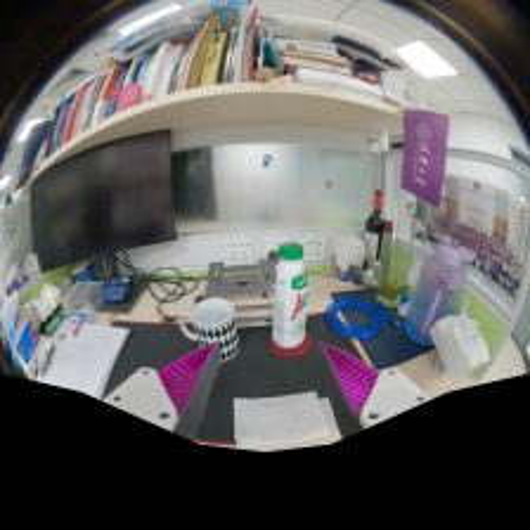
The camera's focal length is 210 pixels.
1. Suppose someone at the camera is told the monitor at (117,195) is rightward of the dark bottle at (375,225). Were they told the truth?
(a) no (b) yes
a
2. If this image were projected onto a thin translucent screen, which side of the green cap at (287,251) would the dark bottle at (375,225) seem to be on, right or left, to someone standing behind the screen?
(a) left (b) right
a
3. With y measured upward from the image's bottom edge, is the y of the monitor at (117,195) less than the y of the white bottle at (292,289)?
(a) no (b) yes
a
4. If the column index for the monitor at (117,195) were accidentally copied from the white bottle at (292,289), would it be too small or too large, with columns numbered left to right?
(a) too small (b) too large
b
